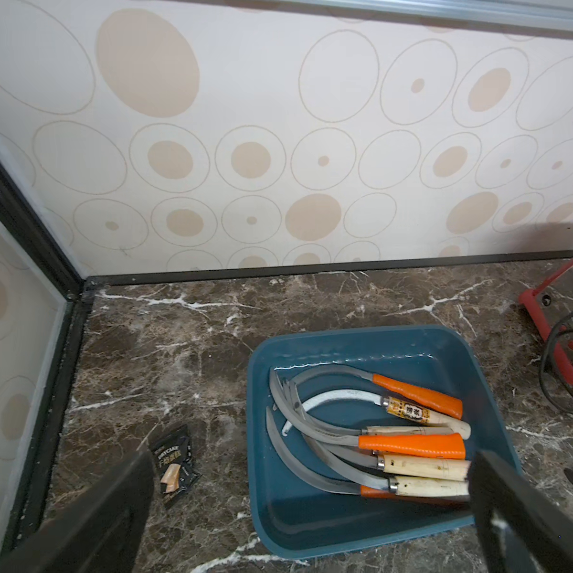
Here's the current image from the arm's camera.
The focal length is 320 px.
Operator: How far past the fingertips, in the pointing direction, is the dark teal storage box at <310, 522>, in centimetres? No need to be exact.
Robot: around 17cm
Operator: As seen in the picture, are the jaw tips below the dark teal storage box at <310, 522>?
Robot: no
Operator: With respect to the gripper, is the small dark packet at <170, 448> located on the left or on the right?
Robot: left
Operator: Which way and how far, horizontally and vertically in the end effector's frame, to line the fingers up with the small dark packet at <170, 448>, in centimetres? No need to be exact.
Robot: left by 19cm and down by 28cm
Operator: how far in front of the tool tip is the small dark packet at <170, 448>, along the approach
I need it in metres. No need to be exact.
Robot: around 0.22m
